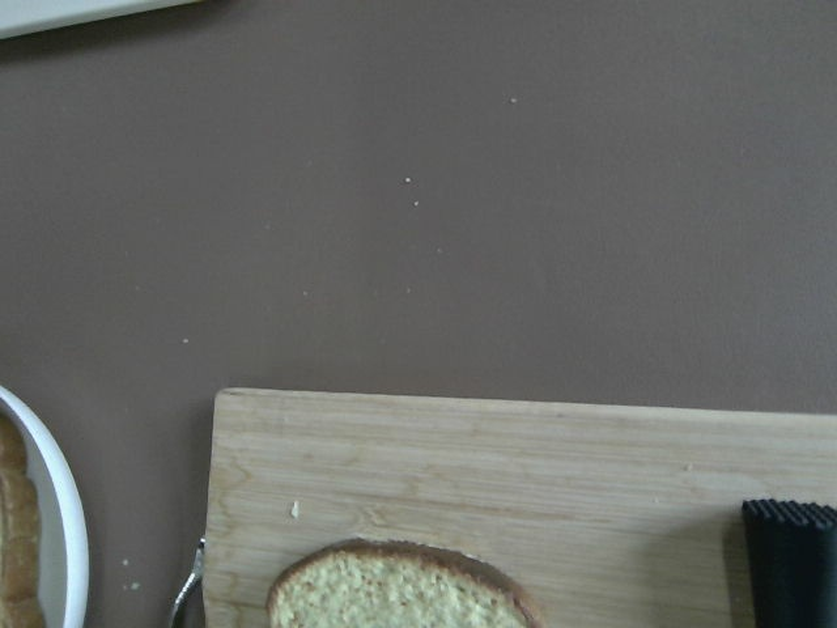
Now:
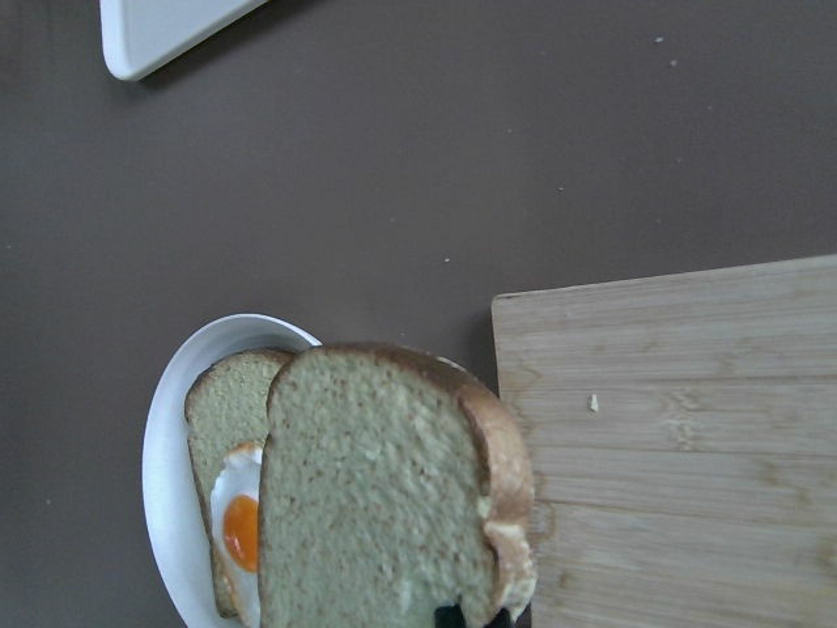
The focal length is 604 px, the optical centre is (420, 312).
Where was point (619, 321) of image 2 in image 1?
[329, 432]
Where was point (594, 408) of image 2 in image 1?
[294, 514]
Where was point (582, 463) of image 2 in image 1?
[275, 568]
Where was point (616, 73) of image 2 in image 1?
[367, 201]
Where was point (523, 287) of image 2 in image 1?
[255, 381]
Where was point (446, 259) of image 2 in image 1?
[184, 339]
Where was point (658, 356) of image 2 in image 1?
[357, 471]
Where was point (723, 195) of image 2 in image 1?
[436, 331]
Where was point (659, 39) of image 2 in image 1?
[406, 181]
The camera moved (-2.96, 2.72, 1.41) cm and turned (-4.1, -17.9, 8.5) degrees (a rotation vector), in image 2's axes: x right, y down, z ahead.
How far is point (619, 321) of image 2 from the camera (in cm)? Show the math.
Same point in image 1: (329, 432)
Lens distortion: small
Without the rotation = (329, 432) rotated by (4.1, 17.9, -8.5) degrees = (534, 386)
Shift in x = 534 - 619 = -85 px
Pixels from centre = 534 - 420 = 114 px
Depth = (focal length * move right - pixels from centre * move ahead) / shift = (604 * (-2.96) - 114 * 1.41) / (-85) = (-1787.84 - 160.74) / (-85) = -1948.58 / (-85) = 22.9 cm
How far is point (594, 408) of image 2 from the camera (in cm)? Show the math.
Same point in image 1: (294, 514)
Lens distortion: small
Without the rotation = (294, 514) rotated by (4.1, 17.9, -8.5) degrees = (512, 467)
Shift in x = 512 - 594 = -82 px
Pixels from centre = 512 - 420 = 92 px
Depth = (focal length * move right - pixels from centre * move ahead) / shift = (604 * (-2.96) - 92 * 1.41) / (-82) = (-1787.84 - 129.72) / (-82) = -1917.56 / (-82) = 23.4 cm
